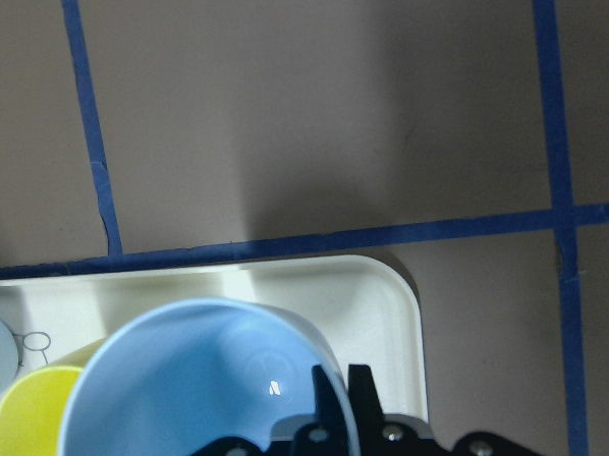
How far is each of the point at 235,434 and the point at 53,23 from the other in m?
0.236

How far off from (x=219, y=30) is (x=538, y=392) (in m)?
0.255

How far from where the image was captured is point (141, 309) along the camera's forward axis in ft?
0.894

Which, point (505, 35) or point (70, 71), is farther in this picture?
point (70, 71)

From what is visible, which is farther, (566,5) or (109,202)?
(109,202)

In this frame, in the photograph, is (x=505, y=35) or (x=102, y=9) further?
(x=102, y=9)

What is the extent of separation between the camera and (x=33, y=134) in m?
0.270

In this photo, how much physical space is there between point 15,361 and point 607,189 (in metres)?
0.339

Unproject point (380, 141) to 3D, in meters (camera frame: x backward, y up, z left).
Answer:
(-0.244, 0.044, -0.039)

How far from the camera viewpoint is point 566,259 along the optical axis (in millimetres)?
240

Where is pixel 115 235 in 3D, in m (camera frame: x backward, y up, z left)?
(-0.272, -0.004, 0.109)

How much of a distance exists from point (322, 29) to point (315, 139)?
0.056 m

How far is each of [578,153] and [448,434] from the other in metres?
0.164

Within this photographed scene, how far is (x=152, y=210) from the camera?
0.875ft

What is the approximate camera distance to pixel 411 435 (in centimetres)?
11.3

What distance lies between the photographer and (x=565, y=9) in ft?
0.729

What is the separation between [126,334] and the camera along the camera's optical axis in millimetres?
155

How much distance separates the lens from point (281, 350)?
217 millimetres

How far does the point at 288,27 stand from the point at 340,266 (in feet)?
0.414

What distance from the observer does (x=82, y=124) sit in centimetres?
26.5

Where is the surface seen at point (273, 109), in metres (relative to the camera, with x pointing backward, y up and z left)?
(-0.249, 0.063, 0.016)
